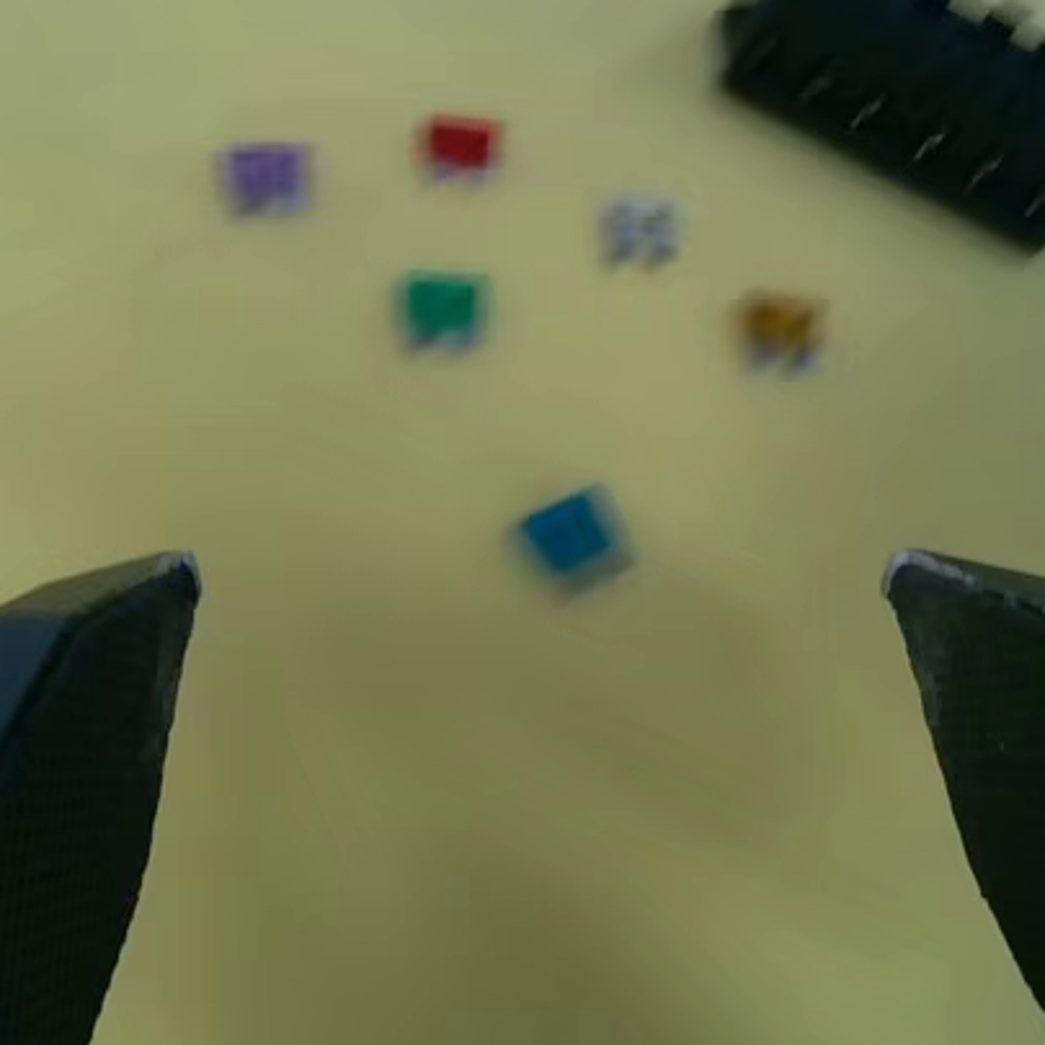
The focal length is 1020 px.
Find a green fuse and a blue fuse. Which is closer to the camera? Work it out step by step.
Green fuse: at (442, 305), depth ≈ 22.3 cm
Blue fuse: at (568, 532), depth ≈ 19.2 cm
Comparison: 19.2 < 22.3
Answer: blue fuse
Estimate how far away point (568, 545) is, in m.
0.19
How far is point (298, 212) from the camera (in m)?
0.24
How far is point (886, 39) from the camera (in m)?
0.26
